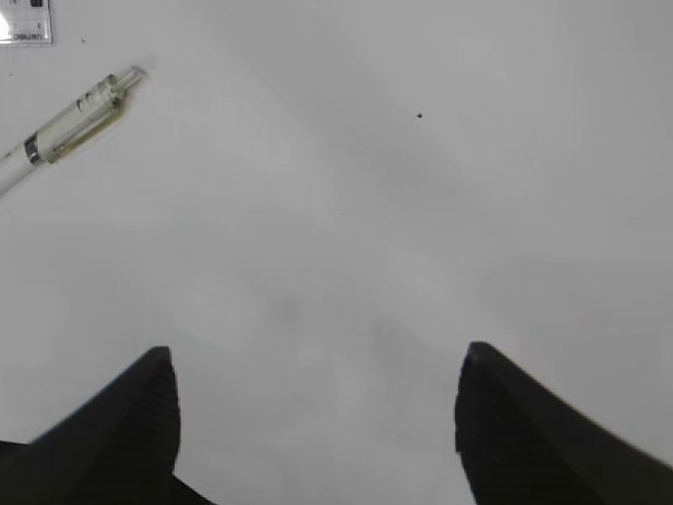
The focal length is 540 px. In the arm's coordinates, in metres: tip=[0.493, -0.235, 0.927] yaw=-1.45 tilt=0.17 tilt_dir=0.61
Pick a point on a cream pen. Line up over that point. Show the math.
Cream pen: pixel (50, 128)
Where the gripper would land: (332, 221)
Error right in the picture ≈ -0.125 m
Error up in the picture ≈ 0.040 m
Picture right, in the arm's axes = (cos(yaw), sin(yaw)) = (cos(-1.45), sin(-1.45)) = (0.121, -0.993)
Picture up, in the arm's axes = (-sin(yaw), cos(yaw)) = (0.993, 0.121)
Move = error right × picture right + error up × picture up = -0.125 × (0.121, -0.993) + 0.040 × (0.993, 0.121) = (0.025, 0.129) m
Target = tip + move = (0.493, -0.235) + (0.025, 0.129) = (0.518, -0.106) m
Length of the move = √(0.025² + 0.129²) = 0.131 m
Lined up before the move (within 0.02 m)? 0.131 ≥ 0.02, so no
